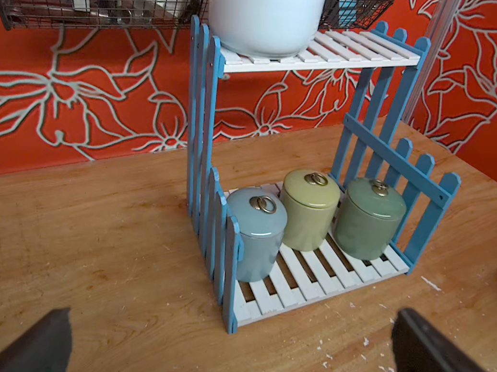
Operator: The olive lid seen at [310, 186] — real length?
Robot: It measures roughly 3.0 inches.
